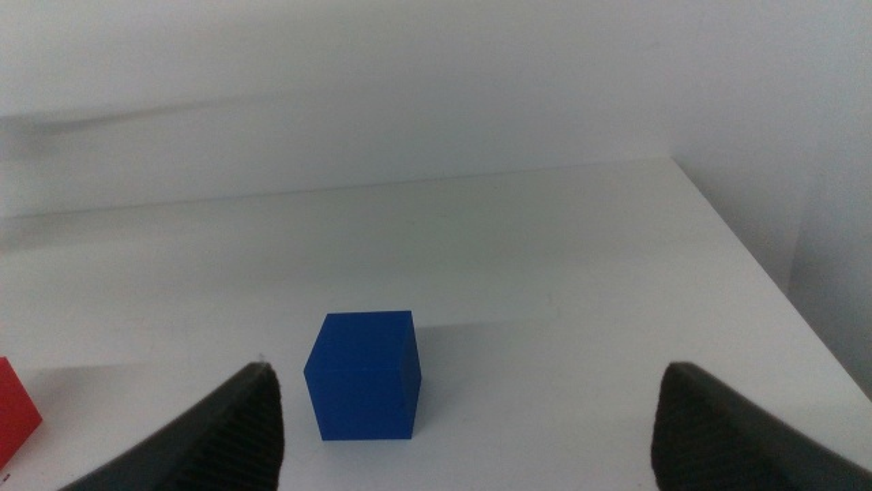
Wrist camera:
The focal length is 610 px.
If a sheet slid horizontally across the camera's lens and covered the blue cube at (361, 373) before the red cube at (19, 416), which side did it come in from, left or right?
Answer: Right
Looking at the front of a transparency of this image, is the blue cube at (361, 373) on the left or right of the red cube at (19, 416)?
Answer: Right
